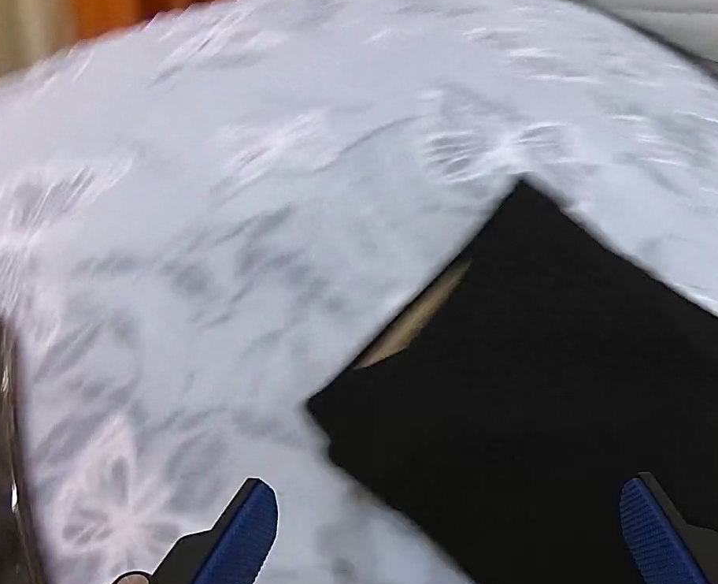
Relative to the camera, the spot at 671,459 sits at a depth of 183 millimeters.
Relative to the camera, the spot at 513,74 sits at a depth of 409 millimeters.
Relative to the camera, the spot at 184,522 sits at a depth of 162 millimeters.
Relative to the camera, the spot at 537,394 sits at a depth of 200 millimeters.
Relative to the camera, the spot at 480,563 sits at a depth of 161 millimeters.
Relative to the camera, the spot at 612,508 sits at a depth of 170 millimeters.
